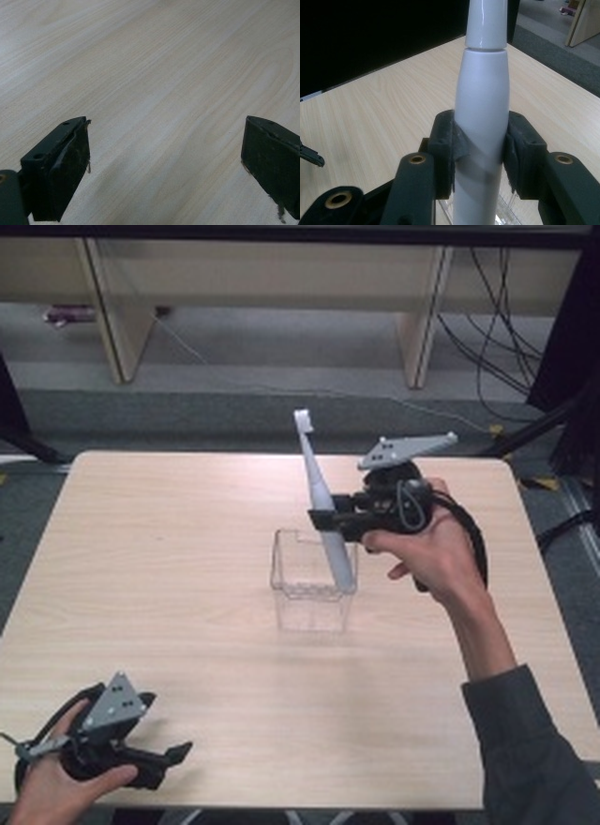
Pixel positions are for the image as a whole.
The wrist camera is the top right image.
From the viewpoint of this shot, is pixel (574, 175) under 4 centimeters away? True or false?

False

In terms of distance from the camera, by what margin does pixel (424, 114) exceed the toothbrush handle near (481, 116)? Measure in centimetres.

~33.0 centimeters

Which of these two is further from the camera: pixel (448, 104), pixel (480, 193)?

Pixel (448, 104)

